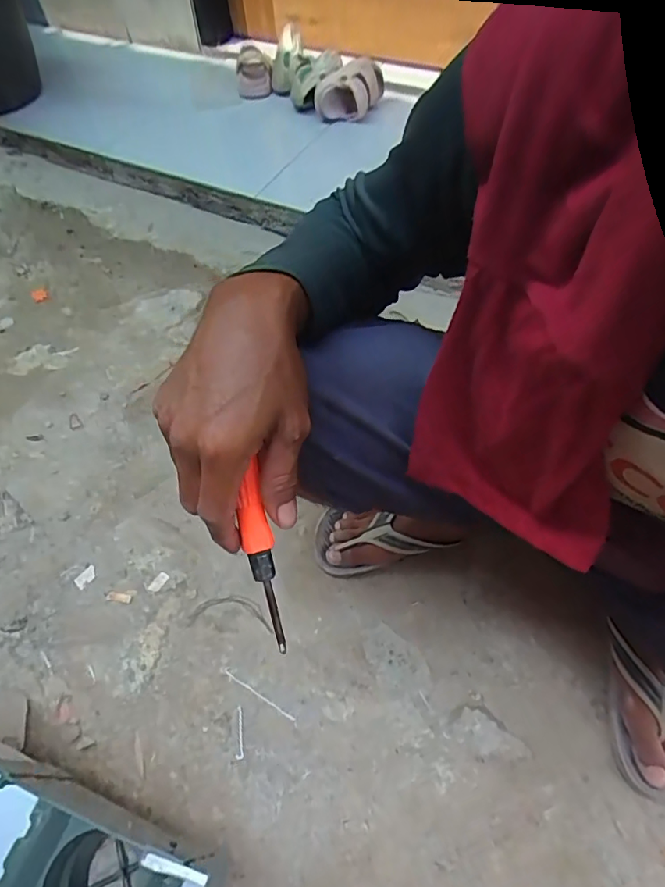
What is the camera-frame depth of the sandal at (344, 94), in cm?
98.6
